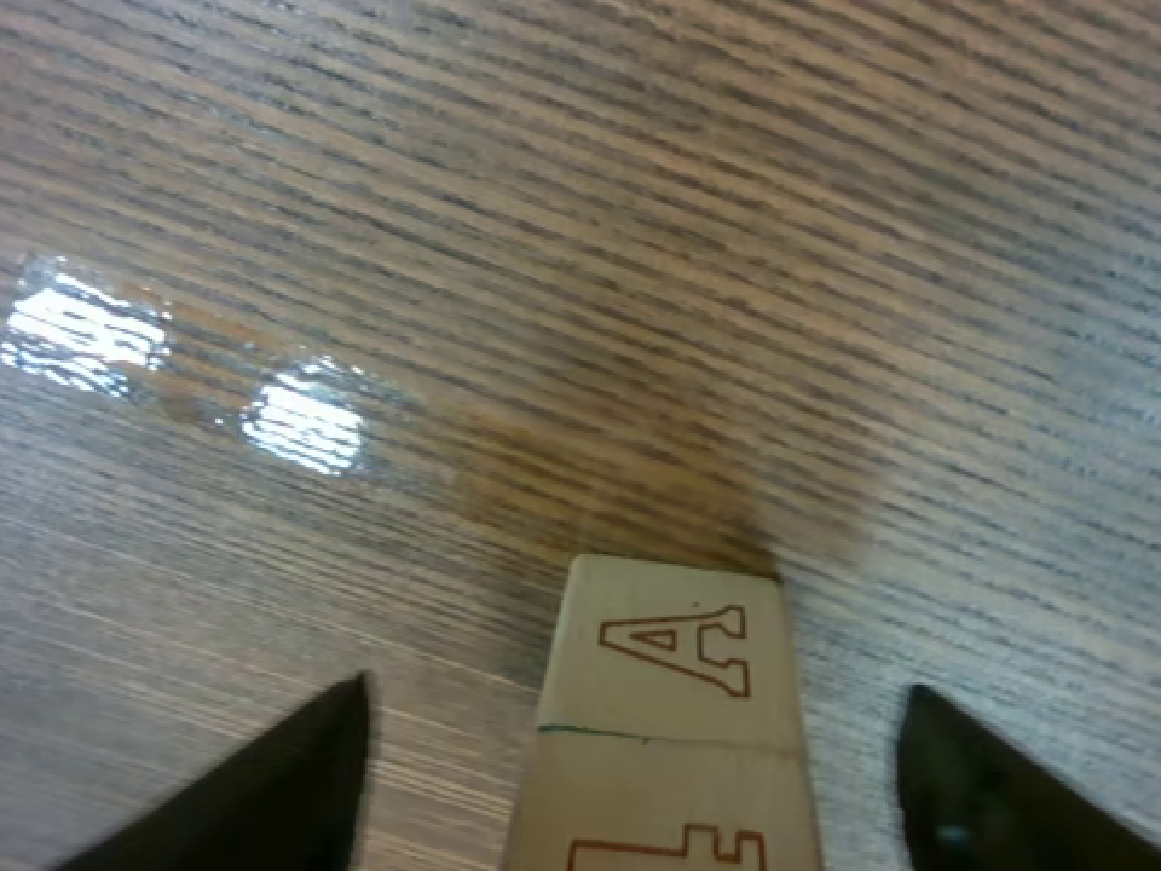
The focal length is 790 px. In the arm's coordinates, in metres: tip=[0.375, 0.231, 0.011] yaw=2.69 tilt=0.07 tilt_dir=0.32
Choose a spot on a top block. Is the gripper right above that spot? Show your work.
Top block: pixel (671, 656)
Where the gripper would land: (640, 609)
Gap right in the picture ≈ 0.005 m
Gap up in the picture ≈ 0.008 m (measured in the arm's xy plane; from this camera angle, the point appears below the landing spot)
Picture right, in the arm's axes = (cos(yaw), sin(yaw)) = (cos(2.69), sin(2.69)) = (-0.900, 0.436)
Picture up, in the arm's axes = (-sin(yaw), cos(yaw)) = (-0.436, -0.900)
Move = gap right · picture right + gap up · picture up = 0.005 · (-0.900, 0.436) + 0.008 · (-0.436, -0.900) = (-0.008, -0.005) m
New position = tip + move = (0.375, 0.231) + (-0.008, -0.005) = (0.367, 0.226) m
Length of the move = √((-0.008)² + (-0.005)²) = 0.009 m
Lined up (within 0.02 m)? 0.009 < 0.02, so yes
